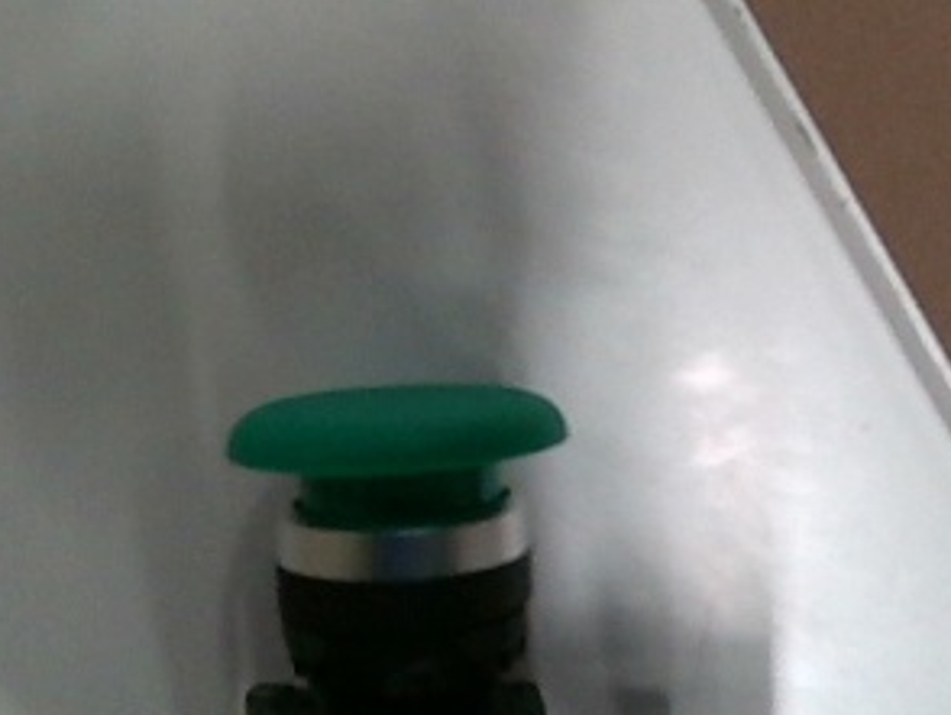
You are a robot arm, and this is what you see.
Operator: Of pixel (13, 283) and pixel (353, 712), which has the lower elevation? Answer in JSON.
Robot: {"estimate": "pixel (13, 283)"}
